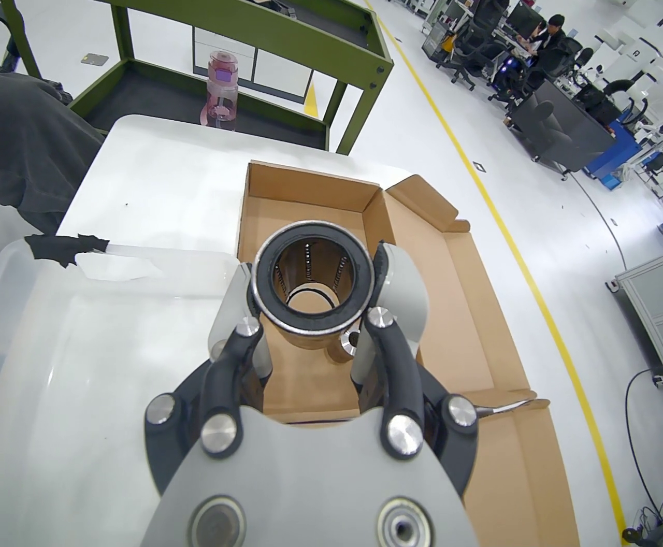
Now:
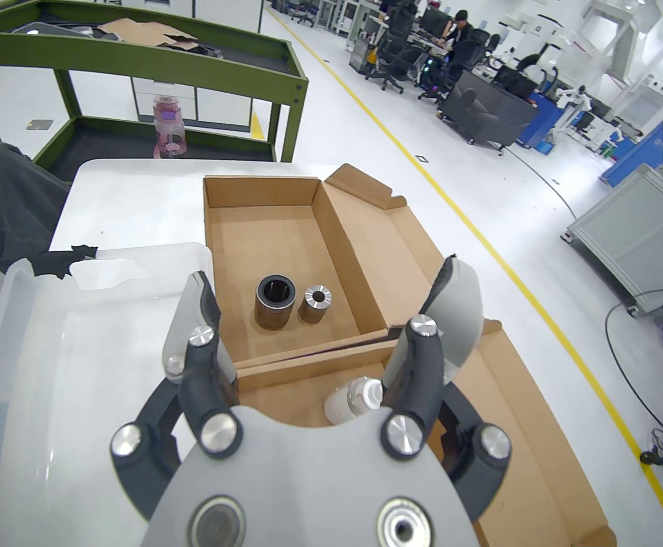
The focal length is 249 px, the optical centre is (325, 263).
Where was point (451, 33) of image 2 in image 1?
[539, 36]
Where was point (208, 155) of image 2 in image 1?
[257, 128]
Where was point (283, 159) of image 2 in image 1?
[339, 150]
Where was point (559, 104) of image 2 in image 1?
[636, 139]
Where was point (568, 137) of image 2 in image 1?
[637, 175]
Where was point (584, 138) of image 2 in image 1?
[652, 181]
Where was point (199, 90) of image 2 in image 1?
[261, 51]
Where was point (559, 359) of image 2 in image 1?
[572, 416]
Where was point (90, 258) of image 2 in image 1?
[99, 251]
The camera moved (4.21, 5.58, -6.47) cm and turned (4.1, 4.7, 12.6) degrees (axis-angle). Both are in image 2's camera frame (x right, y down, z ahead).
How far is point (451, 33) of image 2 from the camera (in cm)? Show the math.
Match in image 1: (539, 36)
Lens distortion: too large to triangulate
Depth ≈ 336.9 cm
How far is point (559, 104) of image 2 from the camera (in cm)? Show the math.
Match in image 1: (636, 139)
Lens distortion: too large to triangulate
Depth ≈ 338.8 cm
